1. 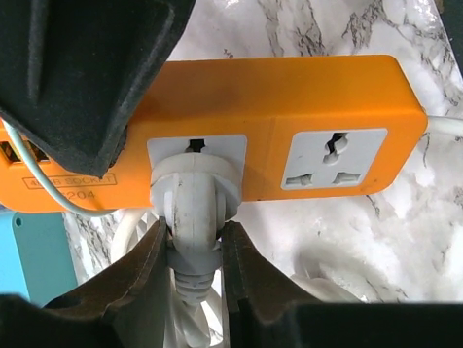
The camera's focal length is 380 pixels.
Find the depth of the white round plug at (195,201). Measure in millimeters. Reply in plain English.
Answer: That's 123 millimetres.
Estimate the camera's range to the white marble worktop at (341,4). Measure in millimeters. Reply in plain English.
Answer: 206 millimetres or so.
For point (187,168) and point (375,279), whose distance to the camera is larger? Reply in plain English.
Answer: Point (375,279), I'd say.
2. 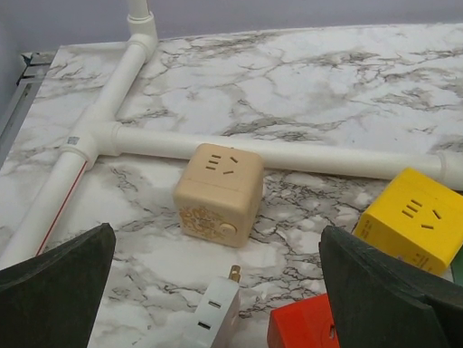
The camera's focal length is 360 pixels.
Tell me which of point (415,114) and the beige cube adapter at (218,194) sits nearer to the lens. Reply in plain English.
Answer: I'd say the beige cube adapter at (218,194).
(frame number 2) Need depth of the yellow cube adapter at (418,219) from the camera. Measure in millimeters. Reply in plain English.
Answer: It's 231 millimetres away.
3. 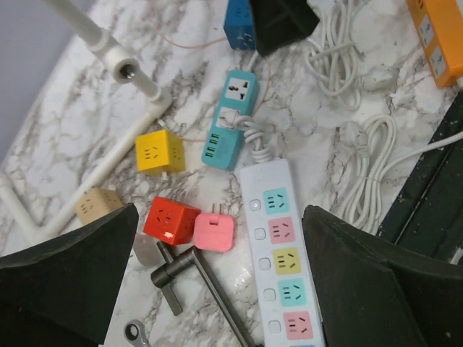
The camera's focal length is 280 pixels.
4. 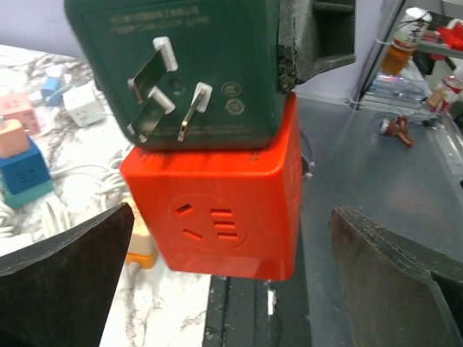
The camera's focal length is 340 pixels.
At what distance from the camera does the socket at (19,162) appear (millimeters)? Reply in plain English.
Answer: It's roughly 508 millimetres from the lens.
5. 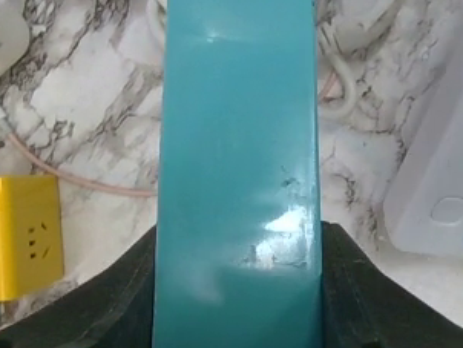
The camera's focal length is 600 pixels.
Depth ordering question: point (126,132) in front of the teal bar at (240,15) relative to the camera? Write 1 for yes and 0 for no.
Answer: 0
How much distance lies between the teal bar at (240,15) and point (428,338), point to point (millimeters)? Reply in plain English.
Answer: It comes to 73 millimetres.
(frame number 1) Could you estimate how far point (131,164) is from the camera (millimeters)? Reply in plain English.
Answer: That's 131 millimetres.
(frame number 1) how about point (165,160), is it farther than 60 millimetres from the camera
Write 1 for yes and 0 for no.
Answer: 1
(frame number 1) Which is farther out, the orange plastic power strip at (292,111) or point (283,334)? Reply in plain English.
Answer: I'd go with the orange plastic power strip at (292,111).
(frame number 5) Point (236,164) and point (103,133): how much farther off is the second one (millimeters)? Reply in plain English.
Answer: Approximately 228 millimetres.
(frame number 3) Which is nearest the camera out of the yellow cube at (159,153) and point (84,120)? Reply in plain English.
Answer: The yellow cube at (159,153) is the nearer one.
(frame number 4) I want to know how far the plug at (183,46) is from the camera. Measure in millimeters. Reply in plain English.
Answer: It's about 91 millimetres away.
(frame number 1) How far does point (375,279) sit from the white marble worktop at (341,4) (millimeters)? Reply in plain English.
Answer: About 156 millimetres apart.
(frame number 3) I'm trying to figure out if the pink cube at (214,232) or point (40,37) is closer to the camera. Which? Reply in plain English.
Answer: That would be the pink cube at (214,232).
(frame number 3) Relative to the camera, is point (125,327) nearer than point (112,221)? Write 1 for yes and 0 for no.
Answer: 0
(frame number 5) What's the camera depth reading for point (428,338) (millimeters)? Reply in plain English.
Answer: Point (428,338) sits about 76 millimetres away.
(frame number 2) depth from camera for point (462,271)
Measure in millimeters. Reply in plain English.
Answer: That's 250 millimetres.
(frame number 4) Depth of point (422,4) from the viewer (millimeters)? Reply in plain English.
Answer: Estimated at 715 millimetres.
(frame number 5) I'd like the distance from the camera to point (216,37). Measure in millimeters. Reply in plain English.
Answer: Depth: 120 millimetres.
